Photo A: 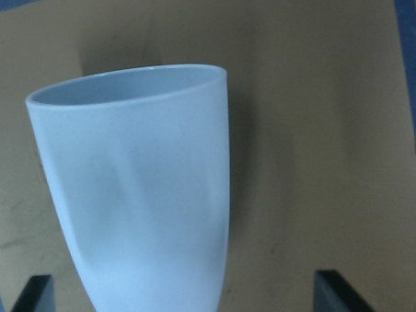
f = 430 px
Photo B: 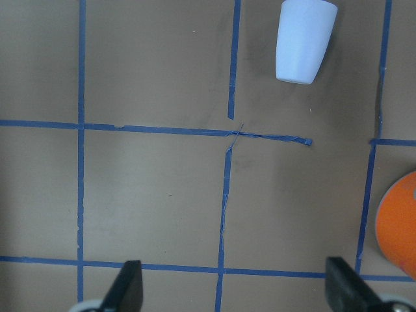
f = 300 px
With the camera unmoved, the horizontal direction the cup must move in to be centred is left.
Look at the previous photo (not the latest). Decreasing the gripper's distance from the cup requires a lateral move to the left.
